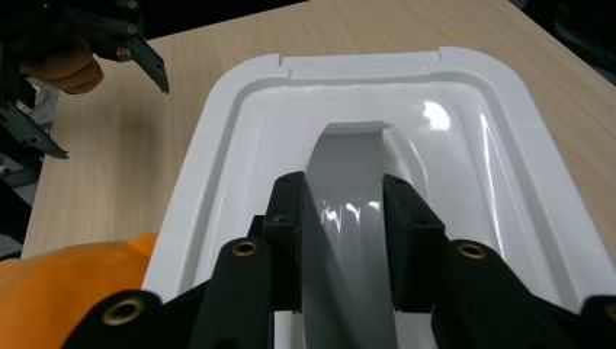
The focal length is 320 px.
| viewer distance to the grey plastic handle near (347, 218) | 3.3 inches |
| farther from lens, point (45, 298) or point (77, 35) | point (77, 35) |
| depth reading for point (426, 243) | 2.7 inches |
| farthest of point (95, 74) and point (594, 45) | point (594, 45) |
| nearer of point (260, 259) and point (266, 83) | point (260, 259) |
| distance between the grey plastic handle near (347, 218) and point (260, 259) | 1.1 inches |
